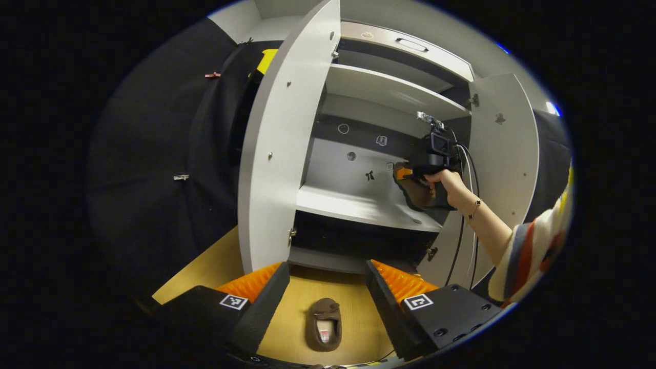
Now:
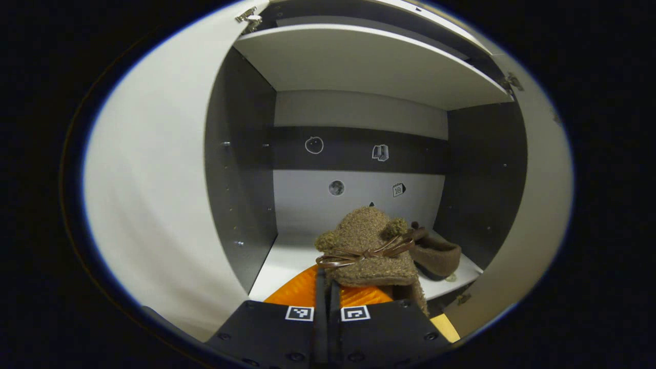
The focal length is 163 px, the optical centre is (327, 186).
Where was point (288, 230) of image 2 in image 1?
[315, 182]
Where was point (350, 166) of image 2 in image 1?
[364, 146]
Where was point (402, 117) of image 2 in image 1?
[400, 124]
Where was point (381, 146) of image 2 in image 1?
[384, 138]
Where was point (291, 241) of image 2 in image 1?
[317, 187]
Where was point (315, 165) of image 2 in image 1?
[343, 142]
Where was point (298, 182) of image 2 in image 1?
[330, 151]
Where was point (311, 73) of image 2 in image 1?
[354, 91]
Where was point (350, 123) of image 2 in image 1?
[369, 122]
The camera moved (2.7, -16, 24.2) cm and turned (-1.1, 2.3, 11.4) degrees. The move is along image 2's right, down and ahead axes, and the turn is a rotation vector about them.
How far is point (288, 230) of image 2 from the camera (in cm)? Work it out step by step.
In image 1: (315, 182)
Lens distortion: too large to triangulate
Depth by eye ≈ 43.6 cm
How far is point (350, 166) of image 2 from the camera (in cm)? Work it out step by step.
In image 1: (364, 146)
Lens distortion: too large to triangulate
Depth by eye ≈ 38.3 cm
